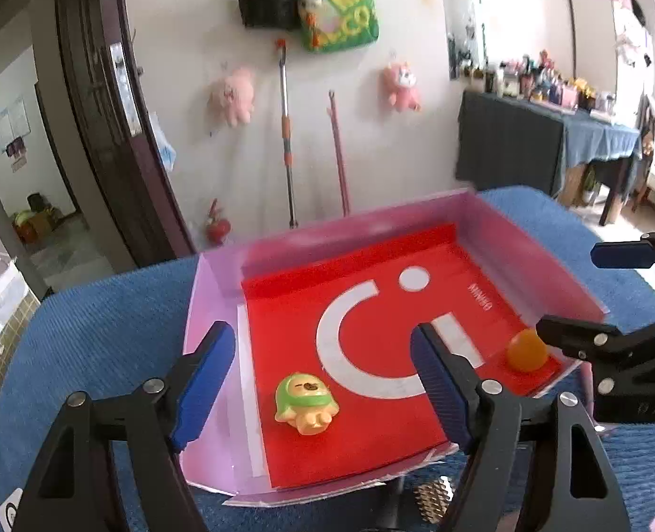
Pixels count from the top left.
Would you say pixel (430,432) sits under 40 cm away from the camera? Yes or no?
yes
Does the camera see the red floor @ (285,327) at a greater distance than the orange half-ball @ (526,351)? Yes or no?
yes
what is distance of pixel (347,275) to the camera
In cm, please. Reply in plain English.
The z-distance from the camera to pixel (347,275) is 32 cm.
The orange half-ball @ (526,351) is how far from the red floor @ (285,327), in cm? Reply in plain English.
As the crow flies, the red floor @ (285,327) to the orange half-ball @ (526,351) is 23 cm.
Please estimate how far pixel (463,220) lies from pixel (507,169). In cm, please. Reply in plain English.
Pixel (463,220) and pixel (507,169) are 115 cm apart.
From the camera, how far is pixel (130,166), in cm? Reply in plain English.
Seen from the camera, pixel (130,166) lies at a depth of 60 cm.
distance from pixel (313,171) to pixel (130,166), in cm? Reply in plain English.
The segment joining pixel (313,171) and pixel (130,166) has a length of 91 cm.
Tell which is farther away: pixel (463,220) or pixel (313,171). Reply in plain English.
For pixel (463,220) versus pixel (313,171), the deeper object is pixel (313,171).
